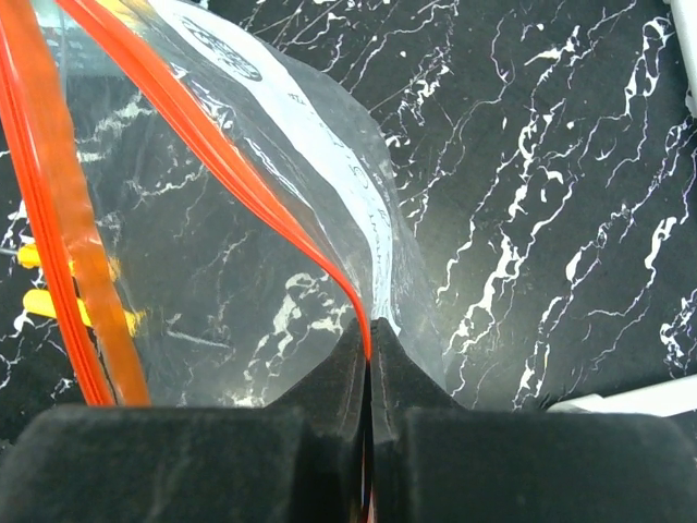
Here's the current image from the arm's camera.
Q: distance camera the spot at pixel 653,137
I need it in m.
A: approximately 0.40 m
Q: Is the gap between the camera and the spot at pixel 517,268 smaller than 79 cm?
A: yep
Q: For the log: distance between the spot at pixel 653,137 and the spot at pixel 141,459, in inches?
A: approximately 19 in
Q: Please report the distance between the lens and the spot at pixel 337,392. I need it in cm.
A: approximately 9 cm
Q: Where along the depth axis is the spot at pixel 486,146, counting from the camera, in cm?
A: approximately 39 cm
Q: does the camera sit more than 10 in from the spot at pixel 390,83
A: yep
